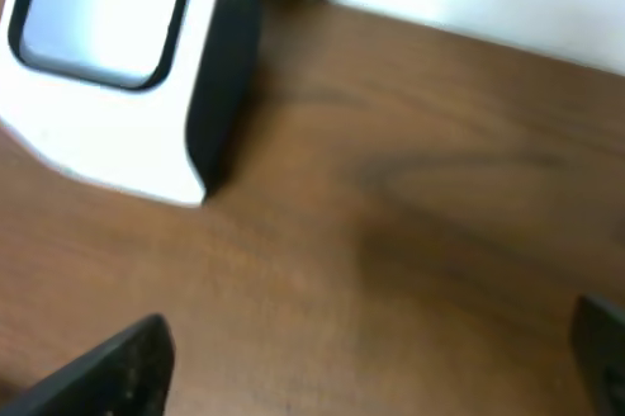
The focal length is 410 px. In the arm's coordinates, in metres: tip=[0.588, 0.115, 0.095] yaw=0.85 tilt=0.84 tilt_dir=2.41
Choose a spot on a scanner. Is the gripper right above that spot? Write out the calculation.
Scanner: pixel (109, 79)
Going straight down, the gripper lands at: (359, 356)
Gap right in the image ≈ -0.100 m
Gap up in the image ≈ 0.101 m
Image right, in the arm's axes = (cos(yaw), sin(yaw)) = (cos(0.85), sin(0.85)) = (0.660, 0.751)
Image up, in the arm's axes = (-sin(yaw), cos(yaw)) = (-0.751, 0.660)
Move = gap right × image right + gap up × image up = -0.100 × (0.660, 0.751) + 0.101 × (-0.751, 0.660) = (-0.142, -0.008) m
New position = tip + move = (0.588, 0.115) + (-0.142, -0.008) = (0.446, 0.107) m
Length of the move = √((-0.142)² + (-0.008)²) = 0.142 m
Lined up (within 0.02 m)? 0.142 ≥ 0.02, so no
